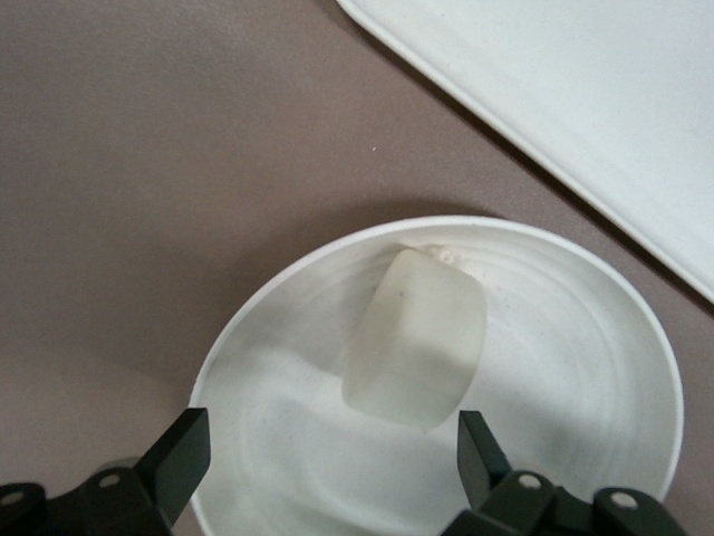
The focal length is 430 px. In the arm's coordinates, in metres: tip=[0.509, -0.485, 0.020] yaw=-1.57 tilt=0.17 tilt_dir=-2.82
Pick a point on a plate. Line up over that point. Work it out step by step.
Plate: pixel (576, 388)
Spot straight below the gripper: (333, 403)
Gap right in the picture ≈ 0.105 m
Gap up in the picture ≈ 0.004 m
Picture right, in the arm's axes = (cos(yaw), sin(yaw)) = (cos(-1.57), sin(-1.57)) = (0.001, -1.000)
Picture up, in the arm's axes = (-sin(yaw), cos(yaw)) = (1.000, 0.001)
Move = gap right × picture right + gap up × picture up = 0.105 × (0.001, -1.000) + 0.004 × (1.000, 0.001) = (0.004, -0.105) m
New position = tip + move = (0.509, -0.485) + (0.004, -0.105) = (0.513, -0.590) m
Distance to move = √(0.004² + (-0.105)²) = 0.105 m
Lined up before moving (within 0.02 m)? 0.105 ≥ 0.02, so no
